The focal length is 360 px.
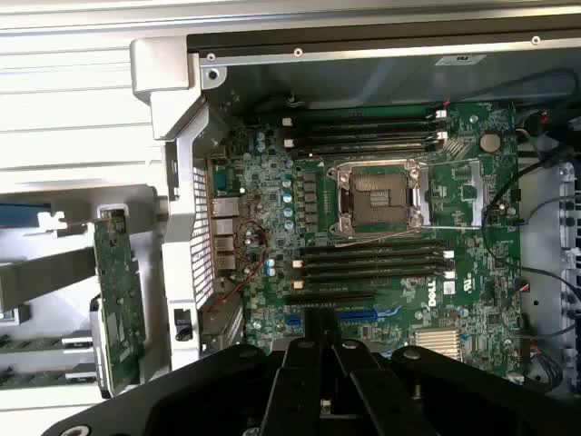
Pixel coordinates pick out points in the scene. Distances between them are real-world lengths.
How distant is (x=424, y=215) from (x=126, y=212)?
28.8 cm

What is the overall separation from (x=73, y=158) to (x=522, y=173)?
1.484ft

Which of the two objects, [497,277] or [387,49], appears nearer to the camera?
[387,49]

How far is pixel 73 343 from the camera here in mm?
355

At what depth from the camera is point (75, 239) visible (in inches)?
14.57

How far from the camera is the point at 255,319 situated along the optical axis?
365mm

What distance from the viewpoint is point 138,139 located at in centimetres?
37.0

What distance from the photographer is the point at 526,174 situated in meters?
0.373

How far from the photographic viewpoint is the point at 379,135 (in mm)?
355

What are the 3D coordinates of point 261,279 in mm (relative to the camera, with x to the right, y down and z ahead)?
(-29, 58, 363)

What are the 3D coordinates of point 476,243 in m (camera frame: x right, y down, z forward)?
(0.190, 0.022, 0.363)

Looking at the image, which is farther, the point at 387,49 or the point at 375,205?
the point at 375,205

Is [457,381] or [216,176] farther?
[216,176]

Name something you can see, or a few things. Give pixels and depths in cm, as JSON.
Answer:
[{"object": "socket", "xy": [376, 196], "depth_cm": 35.4}]

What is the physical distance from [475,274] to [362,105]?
8.13 inches

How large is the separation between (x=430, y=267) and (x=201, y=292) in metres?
0.231

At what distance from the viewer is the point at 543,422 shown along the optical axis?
7.5 cm

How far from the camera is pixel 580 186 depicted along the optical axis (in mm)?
360
